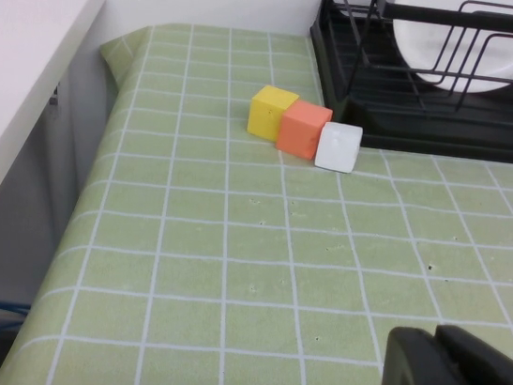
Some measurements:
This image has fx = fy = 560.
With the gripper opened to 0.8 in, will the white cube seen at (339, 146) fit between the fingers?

no

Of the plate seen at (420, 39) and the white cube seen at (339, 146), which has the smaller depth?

The white cube is nearer the lens.

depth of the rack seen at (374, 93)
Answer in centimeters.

It's 58.4 cm away.

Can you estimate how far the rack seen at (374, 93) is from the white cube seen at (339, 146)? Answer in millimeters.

The distance is about 130 mm.

